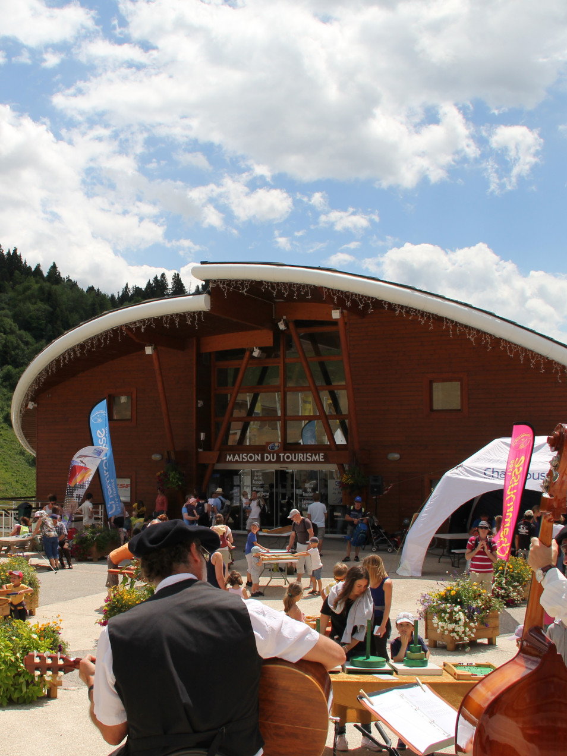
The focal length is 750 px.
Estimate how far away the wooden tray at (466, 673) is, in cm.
478.1
